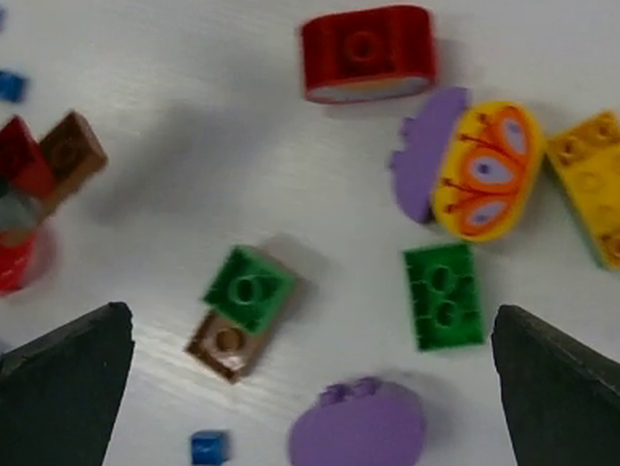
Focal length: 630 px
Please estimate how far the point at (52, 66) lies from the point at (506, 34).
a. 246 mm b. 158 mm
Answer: a. 246 mm
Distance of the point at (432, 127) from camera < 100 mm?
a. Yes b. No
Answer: b. No
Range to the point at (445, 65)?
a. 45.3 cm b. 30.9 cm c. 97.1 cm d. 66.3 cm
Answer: b. 30.9 cm
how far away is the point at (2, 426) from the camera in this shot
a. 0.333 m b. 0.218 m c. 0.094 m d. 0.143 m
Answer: c. 0.094 m
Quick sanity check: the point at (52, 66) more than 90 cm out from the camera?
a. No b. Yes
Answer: a. No
